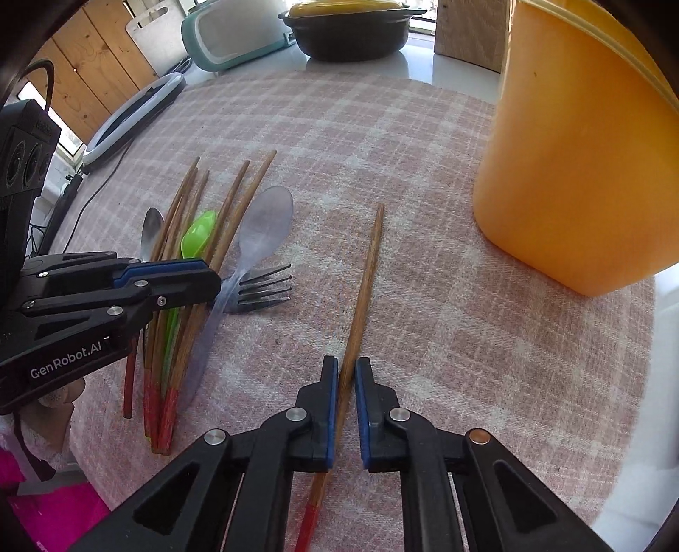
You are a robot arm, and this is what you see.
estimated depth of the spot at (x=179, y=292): 11.2 centimeters
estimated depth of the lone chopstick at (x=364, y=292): 13.6 centimeters
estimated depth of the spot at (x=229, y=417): 12.7 centimeters
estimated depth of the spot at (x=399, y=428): 7.2 centimeters
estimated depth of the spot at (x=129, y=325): 7.5 centimeters
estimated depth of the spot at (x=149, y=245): 16.7 centimeters
